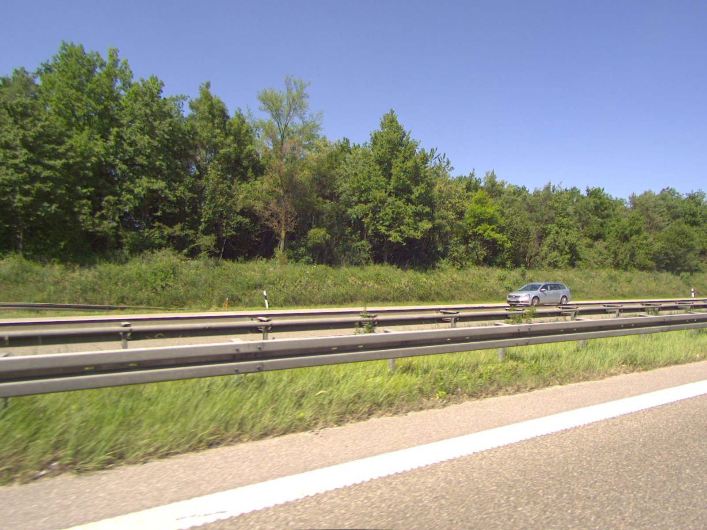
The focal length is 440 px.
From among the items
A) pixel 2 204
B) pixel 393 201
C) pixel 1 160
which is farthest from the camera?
pixel 393 201

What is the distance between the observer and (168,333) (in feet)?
21.2

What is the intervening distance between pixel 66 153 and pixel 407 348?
27.7 m

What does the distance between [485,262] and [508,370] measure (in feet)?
140

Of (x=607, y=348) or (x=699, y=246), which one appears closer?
(x=607, y=348)

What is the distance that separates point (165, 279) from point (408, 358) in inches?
873

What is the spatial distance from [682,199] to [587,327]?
89.8 metres

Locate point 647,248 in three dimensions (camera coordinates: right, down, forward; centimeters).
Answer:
(4001, -219, 5964)

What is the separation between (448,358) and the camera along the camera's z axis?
6.10 meters

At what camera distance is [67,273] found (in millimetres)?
23085

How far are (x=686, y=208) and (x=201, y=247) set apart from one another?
81520mm

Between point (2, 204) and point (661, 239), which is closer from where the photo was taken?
point (2, 204)

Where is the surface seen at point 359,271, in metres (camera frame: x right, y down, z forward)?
(0.39, 0.47, 32.76)

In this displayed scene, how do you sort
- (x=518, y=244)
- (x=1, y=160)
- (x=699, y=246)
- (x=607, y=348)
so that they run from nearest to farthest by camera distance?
1. (x=607, y=348)
2. (x=1, y=160)
3. (x=518, y=244)
4. (x=699, y=246)

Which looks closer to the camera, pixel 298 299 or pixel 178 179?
pixel 298 299

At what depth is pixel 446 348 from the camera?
558 centimetres

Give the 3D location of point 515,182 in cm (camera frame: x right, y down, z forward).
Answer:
(2542, -1242, 6858)

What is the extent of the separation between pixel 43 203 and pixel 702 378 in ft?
92.4

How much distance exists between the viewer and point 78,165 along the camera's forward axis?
26.2 m

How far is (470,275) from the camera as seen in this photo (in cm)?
3852

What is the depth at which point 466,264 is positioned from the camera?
141ft

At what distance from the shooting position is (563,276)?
45222 millimetres

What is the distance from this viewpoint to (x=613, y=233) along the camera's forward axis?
65629mm
